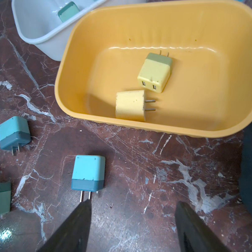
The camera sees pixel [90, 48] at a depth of 9.8 in.
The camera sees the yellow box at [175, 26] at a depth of 8.2 in.
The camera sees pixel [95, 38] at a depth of 9.7 in.
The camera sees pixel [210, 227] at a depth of 6.7 in.
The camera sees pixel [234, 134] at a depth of 7.4 in.
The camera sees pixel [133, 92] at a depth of 8.2 in.
